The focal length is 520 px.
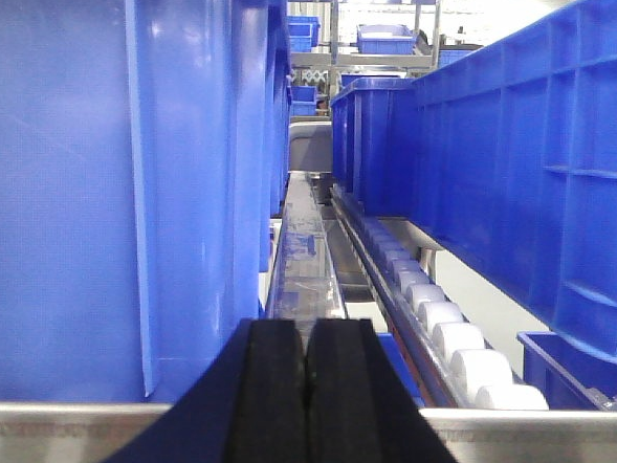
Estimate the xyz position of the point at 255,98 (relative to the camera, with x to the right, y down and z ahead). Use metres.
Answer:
(-0.021, -0.052, 0.201)

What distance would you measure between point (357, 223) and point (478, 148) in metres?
0.21

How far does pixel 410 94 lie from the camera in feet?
2.02

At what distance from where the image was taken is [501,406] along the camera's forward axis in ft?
0.80

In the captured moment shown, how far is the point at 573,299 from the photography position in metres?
0.27

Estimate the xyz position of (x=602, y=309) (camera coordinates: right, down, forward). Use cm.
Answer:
(13.6, 3.6, 24.7)

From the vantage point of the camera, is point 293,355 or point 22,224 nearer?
point 293,355

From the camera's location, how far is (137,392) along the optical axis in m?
0.20

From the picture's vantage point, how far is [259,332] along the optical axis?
103 mm

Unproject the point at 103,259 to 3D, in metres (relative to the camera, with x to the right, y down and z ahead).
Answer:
(-0.073, 0.010, 0.185)

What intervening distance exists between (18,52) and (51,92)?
16 mm

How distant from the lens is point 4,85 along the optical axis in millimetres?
169

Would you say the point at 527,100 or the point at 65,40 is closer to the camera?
the point at 65,40

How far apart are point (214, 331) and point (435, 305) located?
19.1 centimetres

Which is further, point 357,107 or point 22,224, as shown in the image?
point 357,107

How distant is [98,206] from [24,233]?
2.8 centimetres

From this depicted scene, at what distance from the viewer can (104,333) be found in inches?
7.61

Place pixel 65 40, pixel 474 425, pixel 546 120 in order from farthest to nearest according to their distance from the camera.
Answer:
pixel 546 120 > pixel 474 425 > pixel 65 40

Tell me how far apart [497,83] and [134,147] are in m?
0.29

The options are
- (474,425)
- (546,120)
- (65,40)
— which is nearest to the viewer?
(65,40)

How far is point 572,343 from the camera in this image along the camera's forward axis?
0.26 meters

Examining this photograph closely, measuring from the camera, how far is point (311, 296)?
0.34 m

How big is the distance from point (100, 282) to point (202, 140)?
0.207ft
